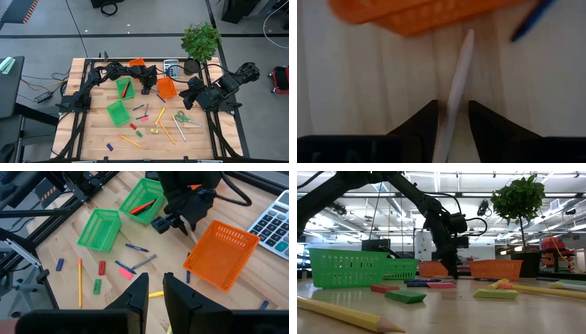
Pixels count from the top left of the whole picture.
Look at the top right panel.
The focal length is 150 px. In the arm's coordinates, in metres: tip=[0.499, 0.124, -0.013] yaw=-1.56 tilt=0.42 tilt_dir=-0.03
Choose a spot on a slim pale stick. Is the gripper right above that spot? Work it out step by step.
Slim pale stick: pixel (456, 92)
Going straight down, the gripper lands at: (456, 108)
Offset right in the image ≈ -0.001 m
Offset up in the image ≈ 0.011 m
Image right, in the arm's axes = (cos(yaw), sin(yaw)) = (cos(-1.56), sin(-1.56)) = (0.011, -1.000)
Image up, in the arm's axes = (-sin(yaw), cos(yaw)) = (1.000, 0.011)
Move = offset right × image right + offset up × image up = -0.001 × (0.011, -1.000) + 0.011 × (1.000, 0.011) = (0.011, 0.001) m
Target = tip + move = (0.499, 0.124) + (0.011, 0.001) = (0.510, 0.125) m
Distance to move = √(0.011² + 0.001²) = 0.011 m
Lined up (within 0.02 m)? 0.011 < 0.02, so yes
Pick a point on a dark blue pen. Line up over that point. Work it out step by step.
Dark blue pen: pixel (532, 20)
Going straight down, the gripper lands at: (456, 108)
Offset right in the image ≈ 0.053 m
Offset up in the image ≈ 0.061 m
Image right, in the arm's axes = (cos(yaw), sin(yaw)) = (cos(-1.56), sin(-1.56)) = (0.011, -1.000)
Image up, in the arm's axes = (-sin(yaw), cos(yaw)) = (1.000, 0.011)
Move = offset right × image right + offset up × image up = 0.053 × (0.011, -1.000) + 0.061 × (1.000, 0.011) = (0.062, -0.052) m
Target = tip + move = (0.499, 0.124) + (0.062, -0.052) = (0.561, 0.072) m
Distance to move = √(0.062² + (-0.052)²) = 0.081 m
Lined up to begin with (within 0.02 m)? 0.081 ≥ 0.02, so no
